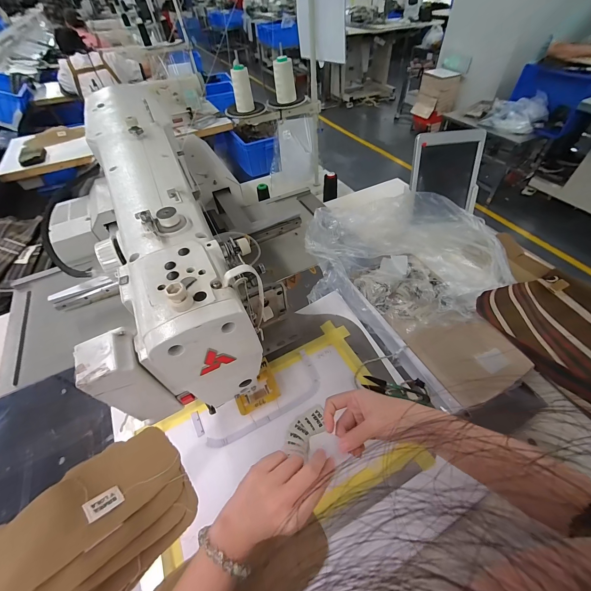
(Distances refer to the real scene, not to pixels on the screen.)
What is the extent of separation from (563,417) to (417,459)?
0.281 meters

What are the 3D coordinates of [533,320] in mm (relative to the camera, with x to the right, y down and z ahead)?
(465, 49, 530)

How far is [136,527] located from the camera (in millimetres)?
349

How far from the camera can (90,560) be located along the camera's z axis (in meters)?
0.317

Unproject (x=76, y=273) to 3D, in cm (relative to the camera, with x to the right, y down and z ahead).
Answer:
(-43.2, -4.4, 55.7)

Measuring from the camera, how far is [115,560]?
0.326 metres

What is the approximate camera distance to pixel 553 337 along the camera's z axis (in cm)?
52.2

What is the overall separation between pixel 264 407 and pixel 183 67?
2.173 metres

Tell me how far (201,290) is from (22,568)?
34.6cm

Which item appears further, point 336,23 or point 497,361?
point 336,23

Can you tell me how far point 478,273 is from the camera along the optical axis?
0.609 meters

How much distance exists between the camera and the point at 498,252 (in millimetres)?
549

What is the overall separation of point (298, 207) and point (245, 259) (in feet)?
1.093

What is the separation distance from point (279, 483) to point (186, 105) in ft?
6.442

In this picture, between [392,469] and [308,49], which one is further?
[308,49]

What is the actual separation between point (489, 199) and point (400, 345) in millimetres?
2390

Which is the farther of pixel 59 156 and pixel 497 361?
pixel 59 156

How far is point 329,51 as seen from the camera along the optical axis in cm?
77.1

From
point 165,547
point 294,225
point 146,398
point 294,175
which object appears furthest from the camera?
point 294,175

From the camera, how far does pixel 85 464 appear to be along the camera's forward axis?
0.400m

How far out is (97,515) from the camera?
34.6cm

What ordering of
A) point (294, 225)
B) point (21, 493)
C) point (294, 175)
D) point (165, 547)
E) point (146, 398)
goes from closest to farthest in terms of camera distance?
point (146, 398)
point (165, 547)
point (21, 493)
point (294, 225)
point (294, 175)

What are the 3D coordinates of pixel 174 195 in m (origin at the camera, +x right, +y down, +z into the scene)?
(-0.168, -0.139, 0.388)
